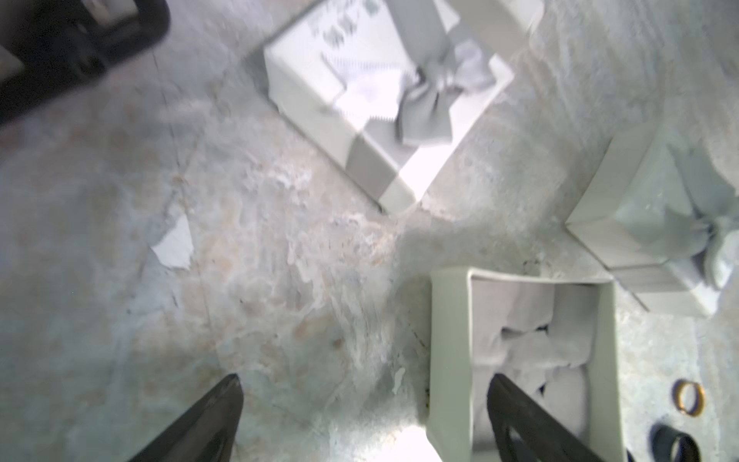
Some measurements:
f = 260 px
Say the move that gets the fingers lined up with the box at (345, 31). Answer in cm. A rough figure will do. left by 1cm; up by 11cm
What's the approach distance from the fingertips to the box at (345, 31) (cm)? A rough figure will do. 5cm
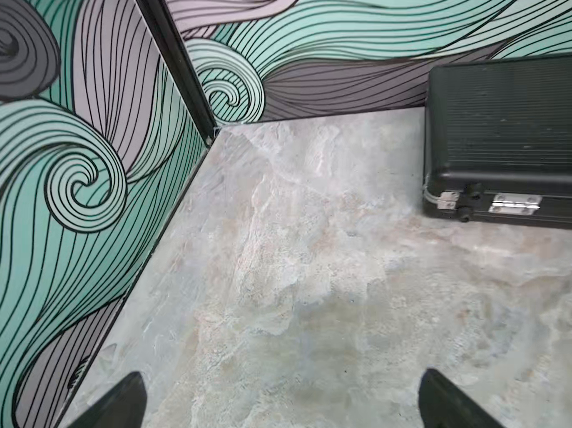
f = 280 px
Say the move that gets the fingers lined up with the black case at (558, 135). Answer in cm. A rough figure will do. right by 25cm; up by 4cm
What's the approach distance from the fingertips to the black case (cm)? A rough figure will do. 19cm
